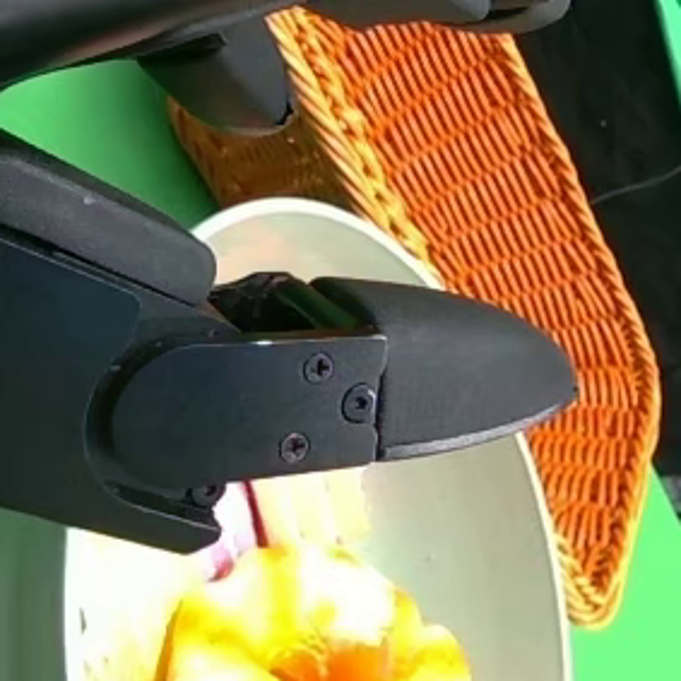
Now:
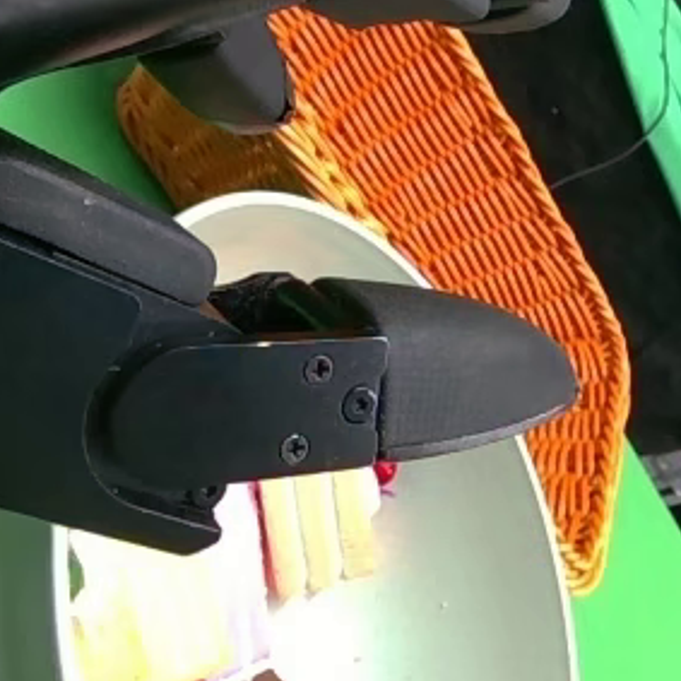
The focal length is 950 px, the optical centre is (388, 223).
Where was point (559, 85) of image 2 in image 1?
[610, 99]
